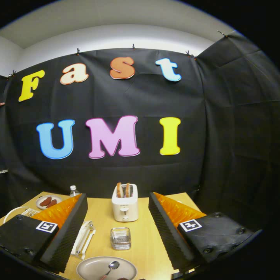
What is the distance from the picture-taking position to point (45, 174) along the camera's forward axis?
2.435 feet

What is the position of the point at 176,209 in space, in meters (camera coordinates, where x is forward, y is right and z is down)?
(0.099, 0.037, 0.073)

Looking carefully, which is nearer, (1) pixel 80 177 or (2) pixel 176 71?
(1) pixel 80 177

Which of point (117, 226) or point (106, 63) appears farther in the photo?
point (106, 63)

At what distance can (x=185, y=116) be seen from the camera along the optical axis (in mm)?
908

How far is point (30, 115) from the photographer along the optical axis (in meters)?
0.710

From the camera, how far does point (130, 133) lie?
2.751 ft

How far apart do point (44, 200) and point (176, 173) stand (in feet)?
3.227

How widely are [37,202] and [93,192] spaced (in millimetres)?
422

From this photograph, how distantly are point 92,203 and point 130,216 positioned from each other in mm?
322

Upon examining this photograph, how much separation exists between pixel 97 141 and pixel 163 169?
1.691 feet

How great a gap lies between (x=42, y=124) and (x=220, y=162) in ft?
4.506

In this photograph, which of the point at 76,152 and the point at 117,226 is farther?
the point at 76,152

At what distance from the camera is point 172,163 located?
900 mm

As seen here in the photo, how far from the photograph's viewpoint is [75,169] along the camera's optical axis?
0.783 m

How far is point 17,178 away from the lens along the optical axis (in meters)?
0.653

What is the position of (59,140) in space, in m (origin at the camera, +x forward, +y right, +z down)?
(0.759, -0.560, -0.004)

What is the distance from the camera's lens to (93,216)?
0.536 meters

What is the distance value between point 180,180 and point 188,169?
12.2 cm

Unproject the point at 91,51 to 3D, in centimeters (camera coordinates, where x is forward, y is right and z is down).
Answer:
(77.1, -36.2, -87.3)

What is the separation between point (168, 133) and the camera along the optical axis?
0.888m
